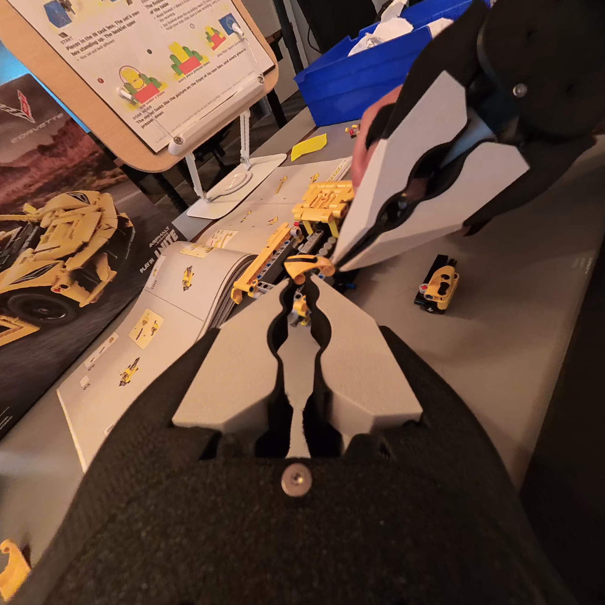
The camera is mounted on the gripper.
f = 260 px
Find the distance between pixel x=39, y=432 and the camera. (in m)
0.30m

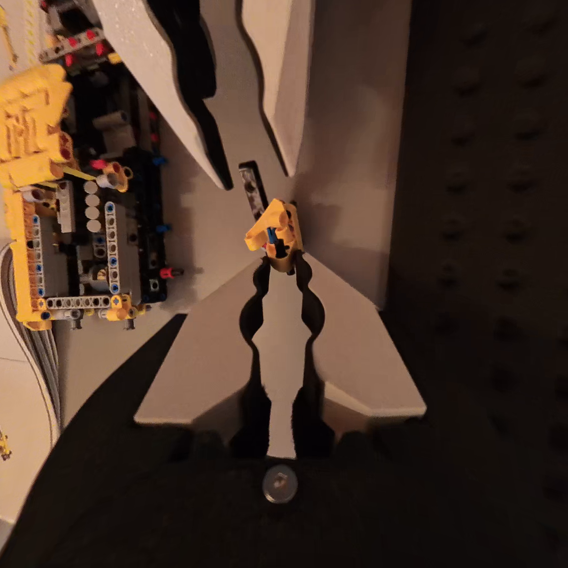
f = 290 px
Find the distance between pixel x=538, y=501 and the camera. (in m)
0.12m

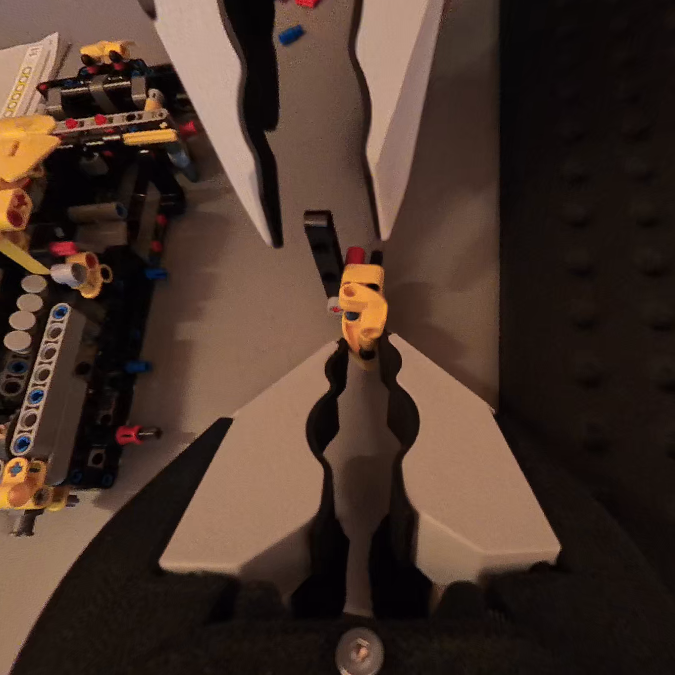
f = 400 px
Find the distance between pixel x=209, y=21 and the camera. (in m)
0.12m

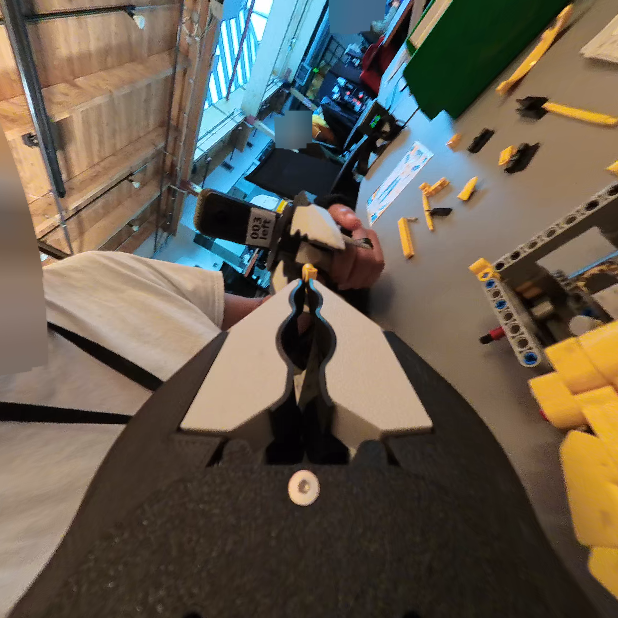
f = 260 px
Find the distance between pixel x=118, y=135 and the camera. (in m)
4.05m

